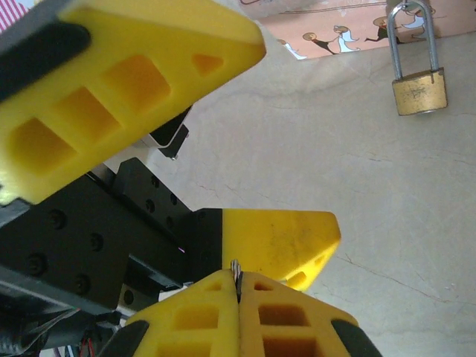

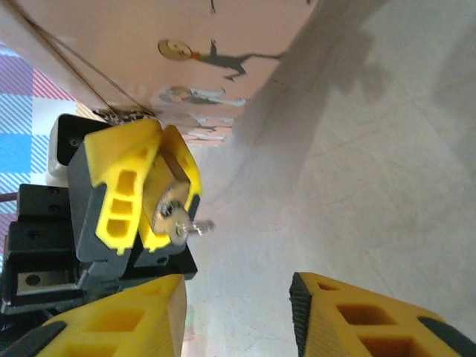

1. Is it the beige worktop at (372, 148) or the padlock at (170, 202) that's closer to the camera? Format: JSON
{"result": "padlock"}
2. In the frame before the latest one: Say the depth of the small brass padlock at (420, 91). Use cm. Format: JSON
{"result_cm": 19}
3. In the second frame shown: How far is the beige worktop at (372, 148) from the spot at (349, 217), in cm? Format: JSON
{"result_cm": 4}
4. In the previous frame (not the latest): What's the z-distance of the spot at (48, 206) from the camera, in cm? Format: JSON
{"result_cm": 9}
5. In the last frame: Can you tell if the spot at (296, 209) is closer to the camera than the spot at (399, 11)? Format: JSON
{"result": false}
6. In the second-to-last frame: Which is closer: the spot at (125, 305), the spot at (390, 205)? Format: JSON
{"result": "spot at (125, 305)"}
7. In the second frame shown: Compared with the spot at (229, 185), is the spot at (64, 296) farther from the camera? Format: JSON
{"result": false}
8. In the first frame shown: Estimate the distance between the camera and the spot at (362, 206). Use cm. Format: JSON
{"result_cm": 22}
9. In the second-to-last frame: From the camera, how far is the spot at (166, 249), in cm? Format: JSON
{"result_cm": 14}
